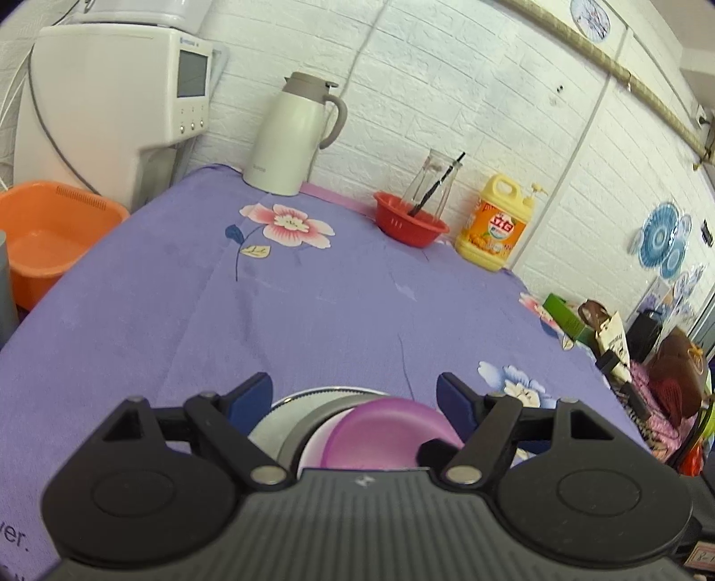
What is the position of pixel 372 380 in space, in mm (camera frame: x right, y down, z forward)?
(3, 78, 307)

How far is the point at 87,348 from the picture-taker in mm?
183

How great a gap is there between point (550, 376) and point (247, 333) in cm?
45.3

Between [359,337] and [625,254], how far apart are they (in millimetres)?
1254

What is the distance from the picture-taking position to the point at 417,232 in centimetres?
68.2

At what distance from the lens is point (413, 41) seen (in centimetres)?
61.3

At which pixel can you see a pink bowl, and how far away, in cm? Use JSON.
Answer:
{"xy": [384, 434], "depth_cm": 17.6}

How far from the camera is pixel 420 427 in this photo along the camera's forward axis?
0.184 metres

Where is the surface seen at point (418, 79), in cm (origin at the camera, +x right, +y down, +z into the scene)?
(11.8, -52.0, 66.9)

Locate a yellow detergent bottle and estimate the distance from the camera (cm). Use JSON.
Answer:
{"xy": [496, 224], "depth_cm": 77.5}

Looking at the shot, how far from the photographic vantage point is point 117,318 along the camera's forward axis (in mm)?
222

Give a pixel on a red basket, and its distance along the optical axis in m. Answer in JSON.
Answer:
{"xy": [411, 221], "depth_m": 0.653}

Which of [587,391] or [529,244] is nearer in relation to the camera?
[587,391]

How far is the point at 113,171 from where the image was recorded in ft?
1.516

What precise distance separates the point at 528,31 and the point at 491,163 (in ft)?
1.369

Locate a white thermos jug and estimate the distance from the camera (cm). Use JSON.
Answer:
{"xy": [295, 134], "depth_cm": 58.9}

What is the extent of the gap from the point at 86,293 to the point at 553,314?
1210 mm

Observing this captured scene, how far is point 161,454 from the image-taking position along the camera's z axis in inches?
2.20

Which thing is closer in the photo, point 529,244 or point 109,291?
point 109,291

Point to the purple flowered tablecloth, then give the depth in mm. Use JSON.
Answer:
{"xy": [313, 304], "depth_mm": 369}

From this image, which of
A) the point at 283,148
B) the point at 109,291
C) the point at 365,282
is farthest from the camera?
the point at 283,148

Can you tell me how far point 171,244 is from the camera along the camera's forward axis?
34.0cm

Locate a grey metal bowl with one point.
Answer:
(296, 432)
